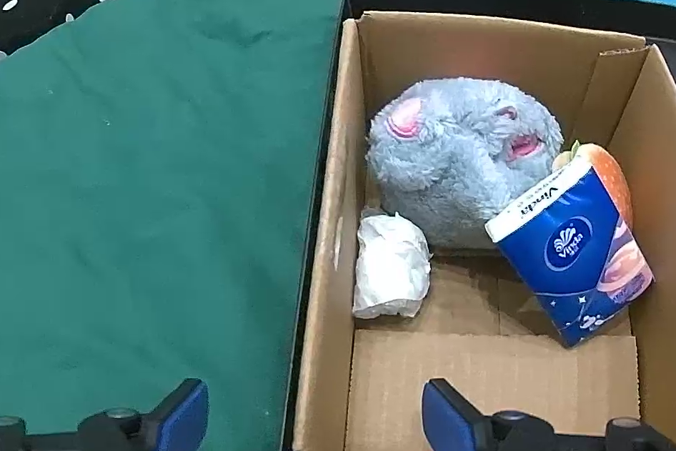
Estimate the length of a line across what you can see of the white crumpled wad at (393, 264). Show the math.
Real size ≈ 4.4 cm
Endpoints: (390, 315), (396, 214)
Size in pixels = sqrt((396 - 390)^2 + (315 - 214)^2) = 101 px
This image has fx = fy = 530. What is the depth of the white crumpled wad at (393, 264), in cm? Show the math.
Distance = focal length * real size / size in pixels = 530 * 4.4 / 101 = 23.1 cm
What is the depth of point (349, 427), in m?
0.228
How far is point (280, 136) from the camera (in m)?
0.337
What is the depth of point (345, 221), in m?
0.201
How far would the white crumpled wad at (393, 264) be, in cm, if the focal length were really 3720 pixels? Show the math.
Distance = focal length * real size / size in pixels = 3720 * 4.4 / 101 = 162.1 cm
